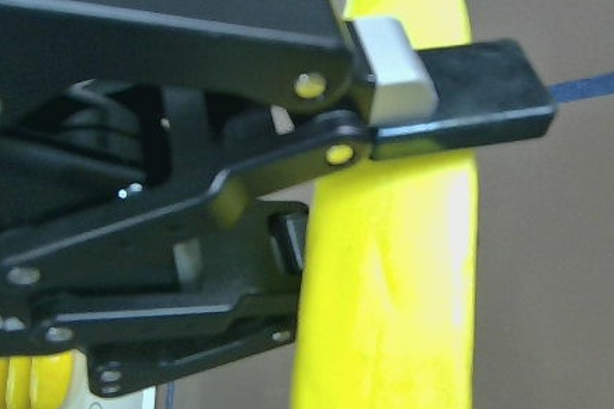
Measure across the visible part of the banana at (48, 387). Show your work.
Physical size ≈ 3.8 cm
Edge pixels: (29, 386), (67, 388)
Apparent size = √((67 - 29)² + (388 - 386)²) = 38 px
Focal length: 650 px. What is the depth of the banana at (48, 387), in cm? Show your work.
Depth = focal length × physical size / apparent size = 650 × 3.8 / 38 = 65.0 cm
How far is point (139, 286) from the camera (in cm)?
13.8
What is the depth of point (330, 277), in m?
0.125
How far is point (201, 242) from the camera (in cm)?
15.4
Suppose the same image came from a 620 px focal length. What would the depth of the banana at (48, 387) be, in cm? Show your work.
Depth = focal length × physical size / apparent size = 620 × 3.8 / 38 = 62.0 cm
